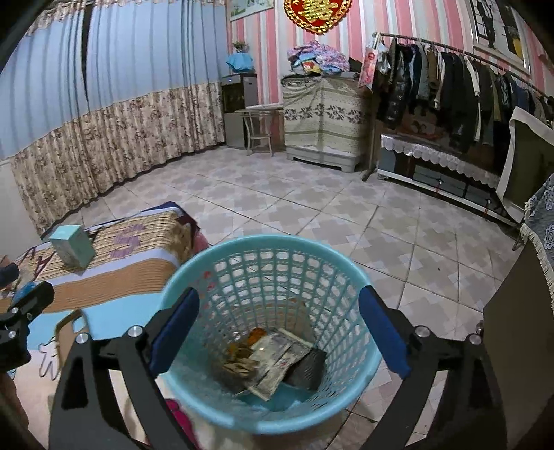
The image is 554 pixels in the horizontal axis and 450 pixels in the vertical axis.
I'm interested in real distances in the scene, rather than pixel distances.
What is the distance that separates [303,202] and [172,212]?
104.9cm

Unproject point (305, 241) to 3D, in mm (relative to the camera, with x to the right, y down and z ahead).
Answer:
(37, 18, 286)

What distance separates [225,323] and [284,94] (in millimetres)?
2041

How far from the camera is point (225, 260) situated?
28.9cm

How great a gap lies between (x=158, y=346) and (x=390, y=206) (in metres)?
1.52

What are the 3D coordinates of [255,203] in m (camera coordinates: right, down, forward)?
(-0.149, -0.161, 1.404)

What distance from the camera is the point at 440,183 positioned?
4.449 feet

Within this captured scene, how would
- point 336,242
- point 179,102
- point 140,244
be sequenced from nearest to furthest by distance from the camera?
1. point 140,244
2. point 336,242
3. point 179,102

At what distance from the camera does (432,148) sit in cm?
129.2

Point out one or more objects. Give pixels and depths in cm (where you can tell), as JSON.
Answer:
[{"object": "clothes rack", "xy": [461, 80]}, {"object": "small chair", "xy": [258, 130], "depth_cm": 243.6}, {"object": "cloth-draped cabinet", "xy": [324, 121], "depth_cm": 167.1}]

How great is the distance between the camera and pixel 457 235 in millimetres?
1029

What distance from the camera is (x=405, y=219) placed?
3.902 feet

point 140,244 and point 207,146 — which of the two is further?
point 207,146

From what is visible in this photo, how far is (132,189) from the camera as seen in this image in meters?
1.82

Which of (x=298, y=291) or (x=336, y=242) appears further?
(x=336, y=242)

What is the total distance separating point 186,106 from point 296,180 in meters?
1.79

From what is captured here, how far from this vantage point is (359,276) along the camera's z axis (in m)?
0.23

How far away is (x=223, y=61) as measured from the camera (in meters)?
2.20
